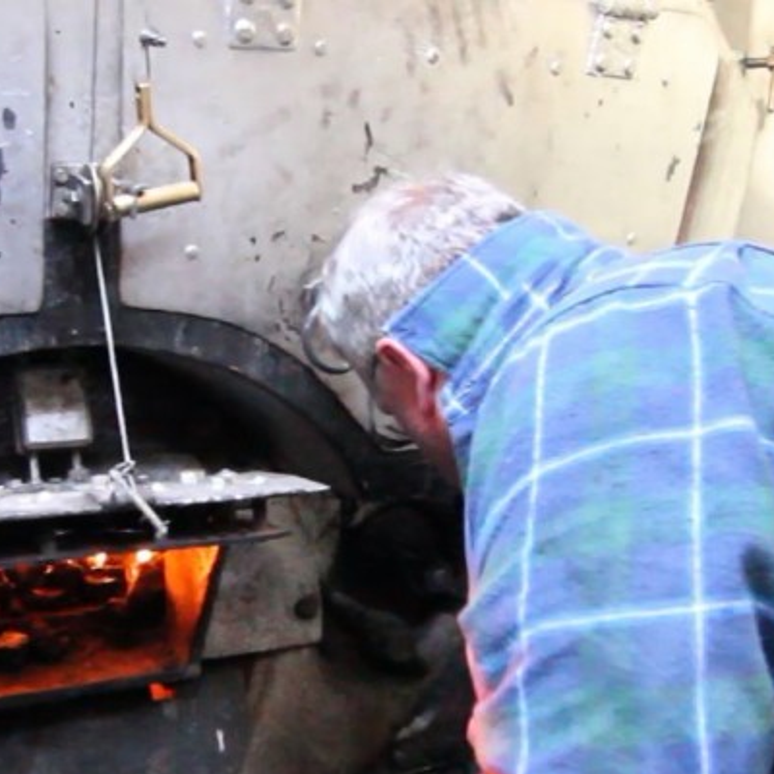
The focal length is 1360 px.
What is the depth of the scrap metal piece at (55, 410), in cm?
173.7
